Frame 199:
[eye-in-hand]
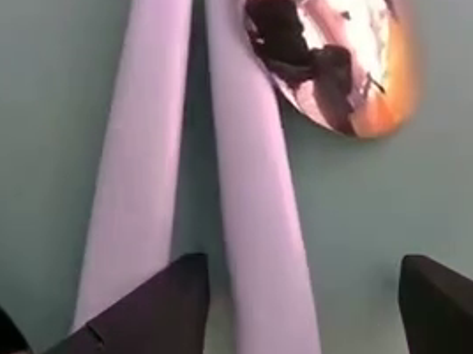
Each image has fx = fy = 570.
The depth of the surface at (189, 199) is 0.11 meters.
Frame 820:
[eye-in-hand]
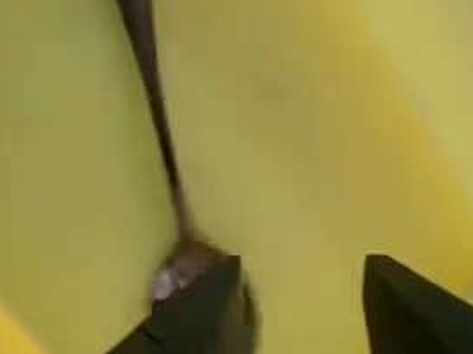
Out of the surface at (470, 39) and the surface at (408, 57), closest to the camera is the surface at (470, 39).
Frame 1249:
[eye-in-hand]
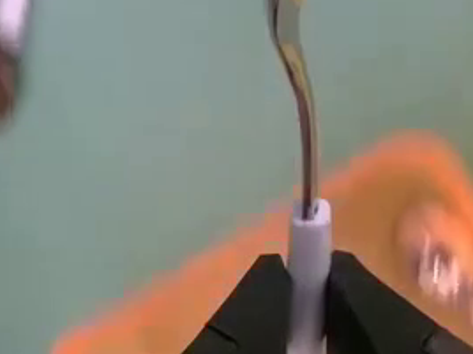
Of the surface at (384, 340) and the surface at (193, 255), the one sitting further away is the surface at (193, 255).
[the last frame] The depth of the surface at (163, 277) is 0.29 meters.
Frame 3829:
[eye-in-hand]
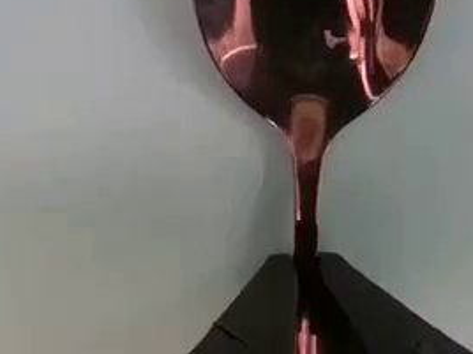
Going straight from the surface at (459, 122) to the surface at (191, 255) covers 0.06 meters.
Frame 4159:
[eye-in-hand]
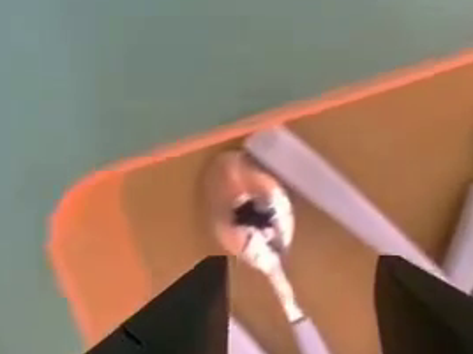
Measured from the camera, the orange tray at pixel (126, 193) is 0.21 meters away.
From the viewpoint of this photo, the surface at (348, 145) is 0.22 meters away.
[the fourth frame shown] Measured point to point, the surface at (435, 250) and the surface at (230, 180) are 0.04 meters apart.
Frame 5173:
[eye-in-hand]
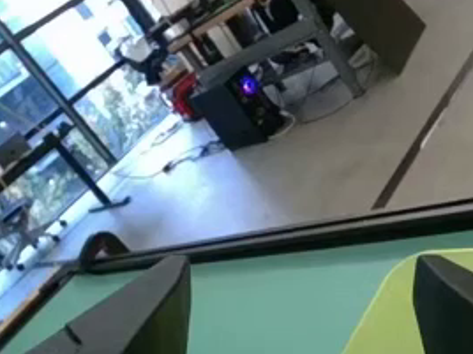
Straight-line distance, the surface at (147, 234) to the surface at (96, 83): 1.73 meters.
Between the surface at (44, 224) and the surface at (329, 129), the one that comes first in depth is the surface at (329, 129).
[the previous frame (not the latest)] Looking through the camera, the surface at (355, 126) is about 0.21 meters away.
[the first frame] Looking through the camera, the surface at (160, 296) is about 0.08 meters away.
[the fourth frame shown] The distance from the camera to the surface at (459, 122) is 0.11 meters.
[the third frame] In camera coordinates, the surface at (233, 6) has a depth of 0.28 meters.
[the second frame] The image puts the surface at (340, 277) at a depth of 0.23 meters.
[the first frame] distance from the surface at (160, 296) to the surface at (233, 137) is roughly 0.03 meters
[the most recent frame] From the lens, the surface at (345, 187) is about 2.22 meters away.
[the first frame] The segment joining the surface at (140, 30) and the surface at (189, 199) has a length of 0.03 meters.
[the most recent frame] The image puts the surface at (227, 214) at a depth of 2.68 meters.
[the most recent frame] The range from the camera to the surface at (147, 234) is 3.02 meters.
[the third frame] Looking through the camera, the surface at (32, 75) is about 0.31 meters away.
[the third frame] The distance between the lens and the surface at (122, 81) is 0.29 meters.
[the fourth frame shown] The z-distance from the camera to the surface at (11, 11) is 0.11 meters.
